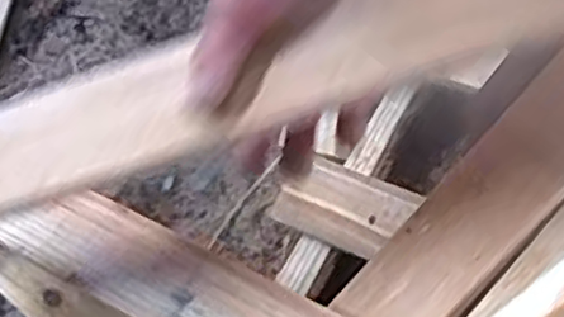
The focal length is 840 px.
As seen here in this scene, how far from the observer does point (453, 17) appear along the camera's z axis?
358mm

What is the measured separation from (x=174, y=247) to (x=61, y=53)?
24.8 centimetres

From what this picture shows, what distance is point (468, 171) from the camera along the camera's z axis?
441 millimetres

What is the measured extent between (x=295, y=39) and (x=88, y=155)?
11.1 centimetres

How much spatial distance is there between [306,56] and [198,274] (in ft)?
0.49

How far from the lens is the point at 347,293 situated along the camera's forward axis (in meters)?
0.45

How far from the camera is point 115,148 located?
0.39 metres

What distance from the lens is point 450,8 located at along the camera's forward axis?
359 millimetres

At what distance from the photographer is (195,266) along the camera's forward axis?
0.46 metres

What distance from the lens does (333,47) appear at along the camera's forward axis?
37.0cm

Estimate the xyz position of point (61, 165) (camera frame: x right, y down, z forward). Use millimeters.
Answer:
(-103, 3, 398)

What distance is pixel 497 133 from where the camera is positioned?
17.39 inches

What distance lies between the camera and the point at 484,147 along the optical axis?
44.2 cm

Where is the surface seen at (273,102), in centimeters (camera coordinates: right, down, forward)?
(-0.4, -2.5, 37.2)

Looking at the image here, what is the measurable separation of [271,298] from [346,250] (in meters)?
0.12

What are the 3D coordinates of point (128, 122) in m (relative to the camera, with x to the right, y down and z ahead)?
(-0.071, -0.017, 0.393)
